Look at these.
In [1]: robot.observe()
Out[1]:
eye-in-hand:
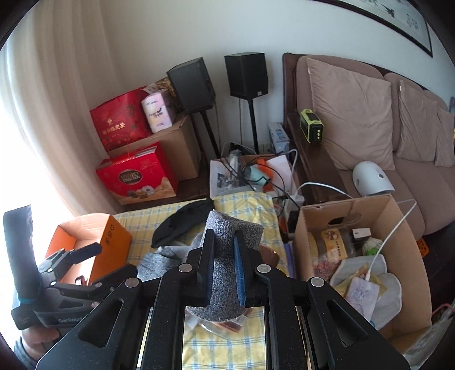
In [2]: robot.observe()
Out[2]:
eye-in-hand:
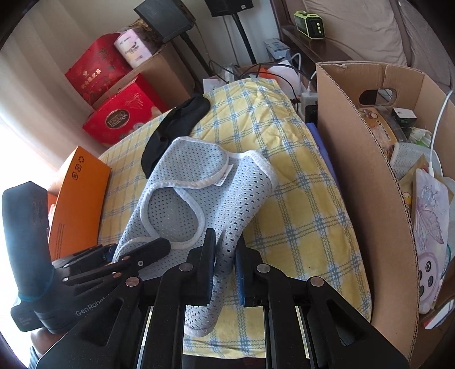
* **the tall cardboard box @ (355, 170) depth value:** 137 mm
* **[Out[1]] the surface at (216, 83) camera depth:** 815 mm
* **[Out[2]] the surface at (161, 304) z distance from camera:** 53 mm
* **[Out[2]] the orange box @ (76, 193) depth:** 221 mm
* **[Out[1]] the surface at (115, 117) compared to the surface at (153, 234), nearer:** The surface at (153, 234)
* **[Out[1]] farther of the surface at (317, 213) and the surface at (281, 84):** The surface at (281, 84)
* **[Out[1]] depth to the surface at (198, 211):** 409 mm
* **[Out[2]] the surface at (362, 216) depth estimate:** 130 mm
